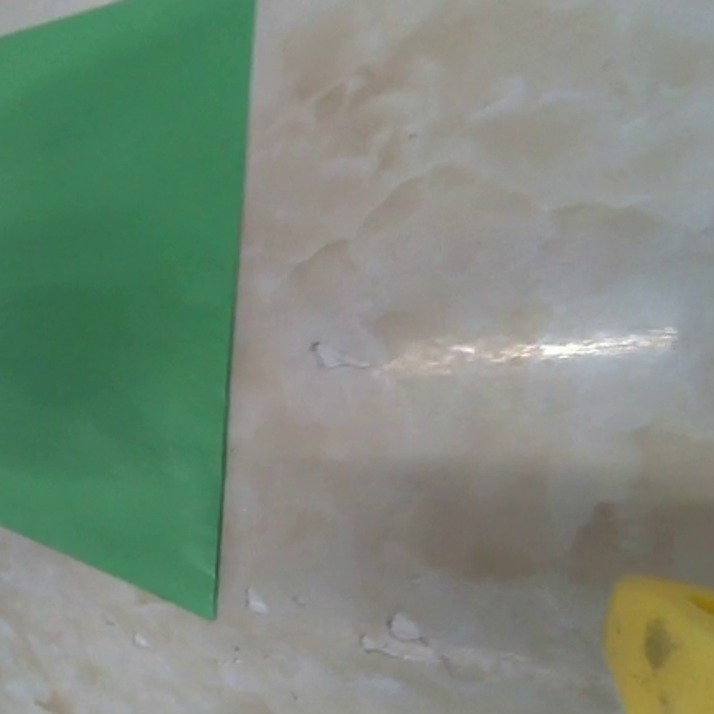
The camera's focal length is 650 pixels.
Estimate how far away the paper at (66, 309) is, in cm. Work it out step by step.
Physical size ≈ 19.5 cm
Opposite edges: (51, 546), (87, 13)
Size in the image = √((87 − 51)² + (546 − 13)²) = 534 px
Depth = focal length × physical size / size in the image = 650 × 19.5 / 534 = 23.7 cm
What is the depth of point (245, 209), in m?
0.19
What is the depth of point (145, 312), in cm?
21.3
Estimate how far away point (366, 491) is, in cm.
17.0
